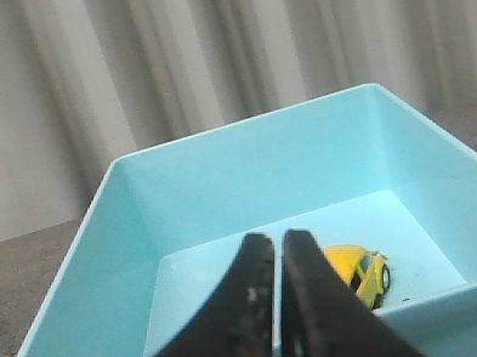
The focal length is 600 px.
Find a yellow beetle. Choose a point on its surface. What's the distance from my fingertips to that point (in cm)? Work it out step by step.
Where the fingertips would meet: pixel (270, 303), depth ~ 11.6 cm
Yellow beetle: pixel (362, 267), depth ~ 38.5 cm
Ahead = object depth - fingertip depth = 38.5 - 11.6 = 26.9 cm
Right of the fingertips ~ 5.8 cm
Down from the fingertips ~ 5.3 cm
Distance = sqrt(ahead**2 + right**2 + down**2) = sqrt(26.9**2 + 5.8**2 + 5.3**2) = 28.0 cm
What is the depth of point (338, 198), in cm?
54.0
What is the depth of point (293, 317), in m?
0.09
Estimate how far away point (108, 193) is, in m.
0.46
